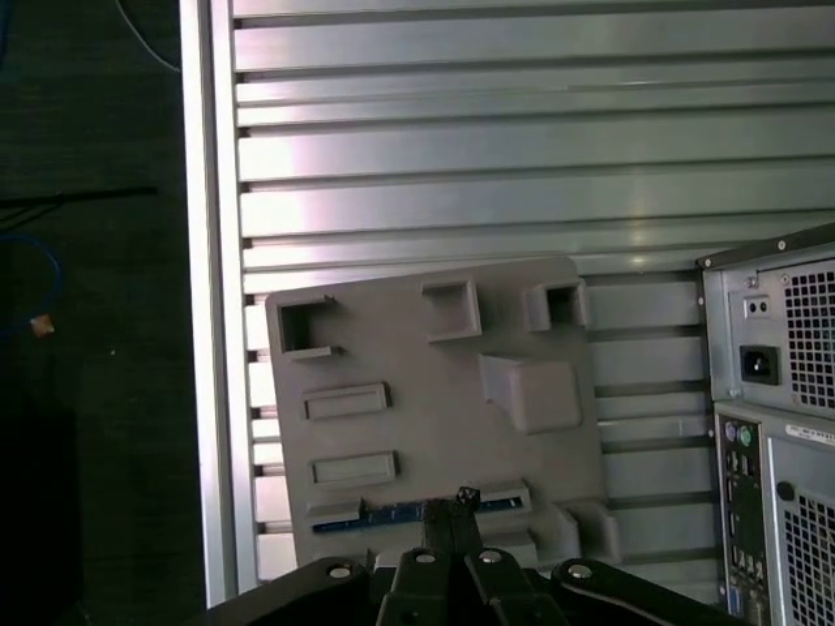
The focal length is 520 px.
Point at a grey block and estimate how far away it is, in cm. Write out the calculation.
Position in the image: (392, 339)
Opposite edges: (284, 448), (595, 407)
Apparent size = √((595 - 284)² + (448 - 407)²) = 314 px
True size ≈ 21.7 cm
Distance = focal length · true size / apparent size = 520 · 21.7 / 314 = 35.9 cm
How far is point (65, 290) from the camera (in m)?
1.194
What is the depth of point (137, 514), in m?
1.170
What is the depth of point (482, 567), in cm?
10.8
